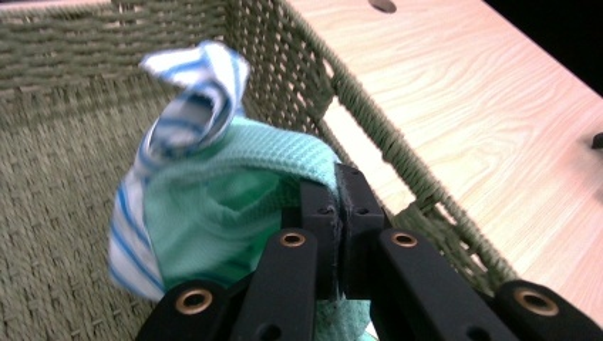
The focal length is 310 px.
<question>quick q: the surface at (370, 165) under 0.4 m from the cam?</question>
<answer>yes</answer>
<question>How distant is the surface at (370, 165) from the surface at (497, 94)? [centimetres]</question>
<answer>around 26 cm</answer>
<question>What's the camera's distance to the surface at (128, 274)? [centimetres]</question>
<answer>around 14 cm</answer>
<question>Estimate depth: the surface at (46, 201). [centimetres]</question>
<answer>around 21 cm</answer>
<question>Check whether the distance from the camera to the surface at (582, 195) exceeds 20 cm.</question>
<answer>yes</answer>
